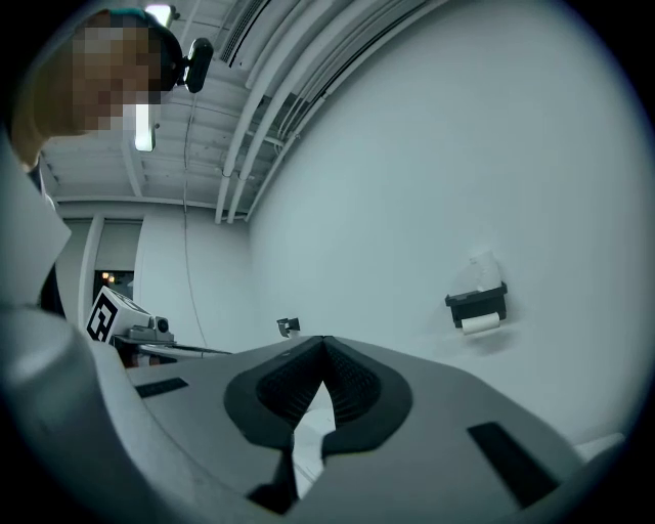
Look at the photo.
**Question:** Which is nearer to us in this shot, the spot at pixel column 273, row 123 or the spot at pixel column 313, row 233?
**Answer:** The spot at pixel column 313, row 233 is nearer.

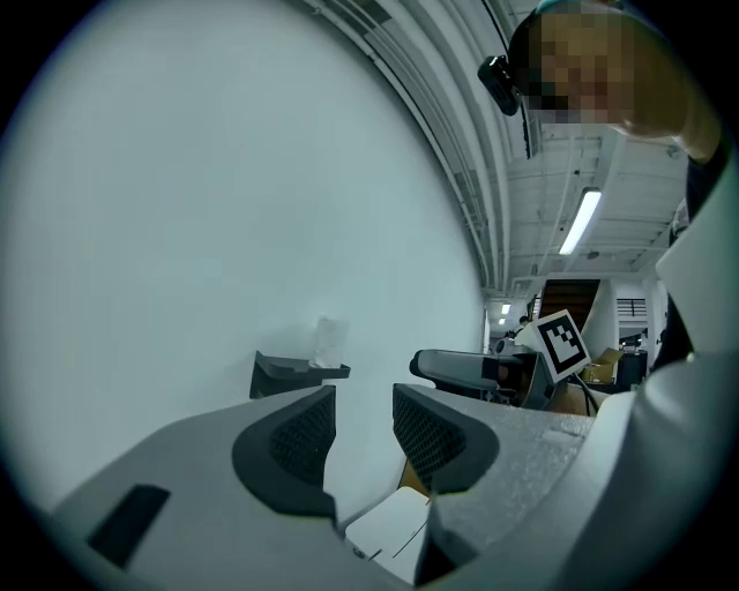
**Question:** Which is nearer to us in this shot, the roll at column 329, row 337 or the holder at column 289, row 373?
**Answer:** The holder is nearer.

